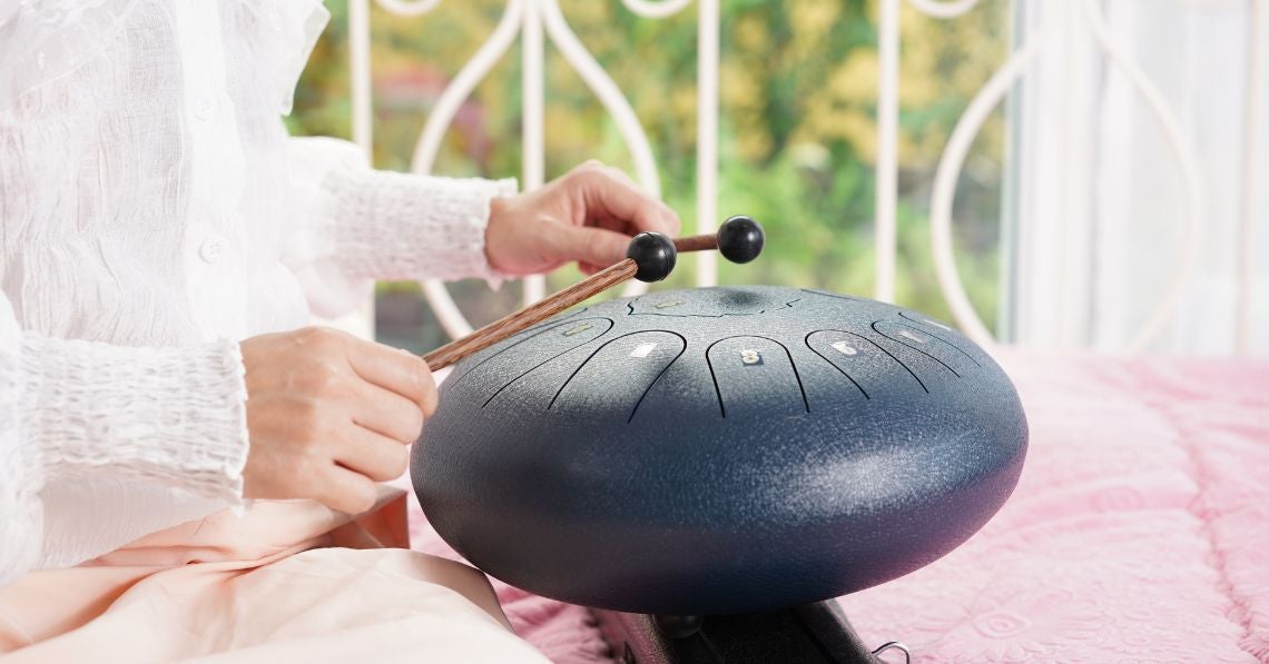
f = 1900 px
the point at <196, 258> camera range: 97.2 centimetres.
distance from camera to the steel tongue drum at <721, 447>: 87.2 centimetres.
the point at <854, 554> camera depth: 88.3 centimetres.
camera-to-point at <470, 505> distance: 92.3 centimetres.
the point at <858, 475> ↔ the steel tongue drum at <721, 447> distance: 6.5 centimetres.
